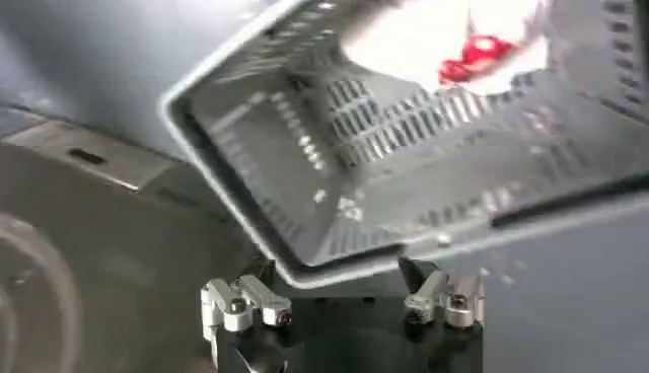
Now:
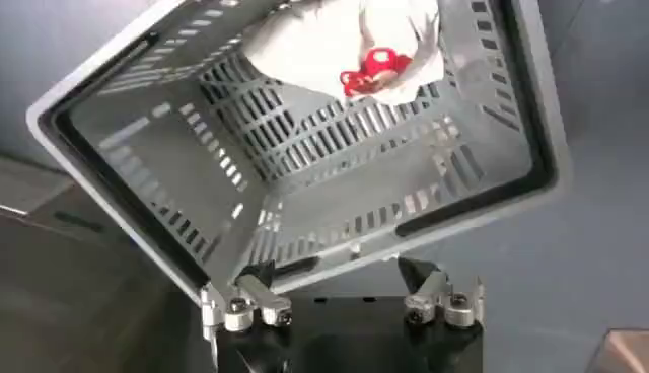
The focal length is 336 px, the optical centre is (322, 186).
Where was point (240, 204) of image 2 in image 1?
[322, 189]
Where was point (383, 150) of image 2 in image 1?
[469, 141]
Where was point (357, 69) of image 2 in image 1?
[458, 57]
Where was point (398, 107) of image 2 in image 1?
[489, 97]
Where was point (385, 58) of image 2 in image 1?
[488, 45]
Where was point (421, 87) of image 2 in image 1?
[516, 76]
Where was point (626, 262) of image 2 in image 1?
out of view
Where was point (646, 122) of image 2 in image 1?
out of view
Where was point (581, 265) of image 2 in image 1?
out of view
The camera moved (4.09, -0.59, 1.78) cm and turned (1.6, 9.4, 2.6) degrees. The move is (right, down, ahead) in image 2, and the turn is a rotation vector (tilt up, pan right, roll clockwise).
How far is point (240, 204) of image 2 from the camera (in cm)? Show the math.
Same point in image 1: (322, 189)
Lens distortion: small
Without the rotation = (322, 189) rotated by (-1.6, -9.4, -2.6) degrees = (267, 200)
Disparity in x = 267 - 240 = 27 px
Pixels from centre = 267 - 322 = -55 px
Depth = (focal length × move right - pixels from centre × move ahead) / disparity = (336 × 4.09 - (-55) × 1.78) / 27 = (1374.24 - (-97.9)) / 27 = 1472.14 / 27 = 54.5 cm
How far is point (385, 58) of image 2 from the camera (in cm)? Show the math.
Same point in image 1: (488, 45)
Lens distortion: small
Without the rotation = (488, 45) rotated by (-1.6, -9.4, -2.6) degrees = (417, 59)
Disparity in x = 417 - 385 = 32 px
Pixels from centre = 417 - 322 = 95 px
Depth = (focal length × move right - pixels from centre × move ahead) / disparity = (336 × 4.09 - 95 × 1.78) / 32 = (1374.24 - 169.1) / 32 = 1205.14 / 32 = 37.7 cm
